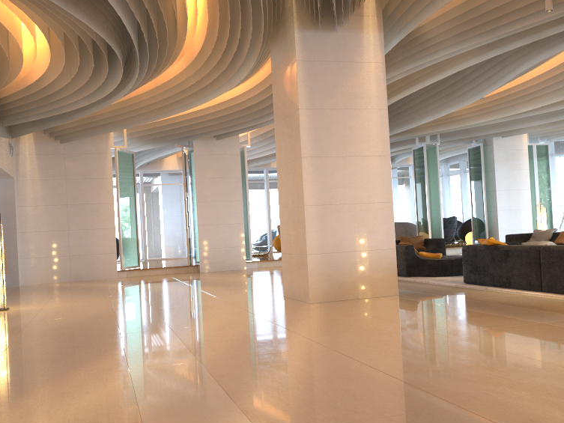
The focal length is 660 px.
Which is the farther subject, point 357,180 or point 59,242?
point 59,242

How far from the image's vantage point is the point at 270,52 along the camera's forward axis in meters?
10.8

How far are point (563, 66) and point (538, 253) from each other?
6.49 meters

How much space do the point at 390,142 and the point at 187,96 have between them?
863cm

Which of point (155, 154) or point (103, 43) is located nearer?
point (103, 43)

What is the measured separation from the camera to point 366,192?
8737 millimetres

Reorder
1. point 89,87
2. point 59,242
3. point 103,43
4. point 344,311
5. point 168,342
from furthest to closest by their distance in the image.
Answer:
point 59,242 > point 89,87 > point 103,43 > point 344,311 > point 168,342

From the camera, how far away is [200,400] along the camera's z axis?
3752 millimetres

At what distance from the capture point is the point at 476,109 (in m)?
16.5

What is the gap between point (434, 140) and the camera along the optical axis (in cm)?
2080

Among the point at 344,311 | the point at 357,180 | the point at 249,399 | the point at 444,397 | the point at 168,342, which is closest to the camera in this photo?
the point at 444,397

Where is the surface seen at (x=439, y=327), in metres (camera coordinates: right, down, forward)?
(1.40, 1.03, 5.82)

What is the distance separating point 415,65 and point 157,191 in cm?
1602

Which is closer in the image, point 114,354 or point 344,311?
point 114,354

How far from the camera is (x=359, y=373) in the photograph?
164 inches

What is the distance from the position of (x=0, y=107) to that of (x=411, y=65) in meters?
8.51

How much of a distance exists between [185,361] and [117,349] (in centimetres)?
103

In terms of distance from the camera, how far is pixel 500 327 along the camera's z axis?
5602mm

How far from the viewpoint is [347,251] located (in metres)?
8.62

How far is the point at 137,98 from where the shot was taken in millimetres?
14098

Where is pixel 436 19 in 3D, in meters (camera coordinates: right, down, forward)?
(2.27, -2.83, 9.70)

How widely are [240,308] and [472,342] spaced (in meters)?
3.90

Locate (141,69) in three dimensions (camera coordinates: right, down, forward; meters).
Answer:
(-2.30, -2.34, 11.12)
